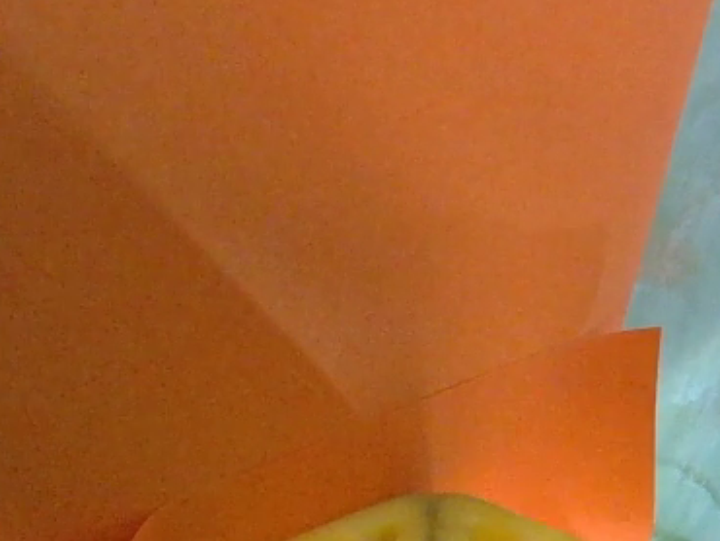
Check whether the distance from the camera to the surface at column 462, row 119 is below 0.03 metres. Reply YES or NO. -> NO.
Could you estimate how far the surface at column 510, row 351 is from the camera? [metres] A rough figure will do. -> About 0.10 metres.
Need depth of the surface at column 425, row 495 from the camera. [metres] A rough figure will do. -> About 0.09 metres.
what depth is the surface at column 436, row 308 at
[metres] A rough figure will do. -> About 0.08 metres.
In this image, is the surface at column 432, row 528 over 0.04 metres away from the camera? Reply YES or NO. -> YES.
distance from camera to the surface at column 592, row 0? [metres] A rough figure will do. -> About 0.09 metres.
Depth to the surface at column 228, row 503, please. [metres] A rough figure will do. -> About 0.07 metres.
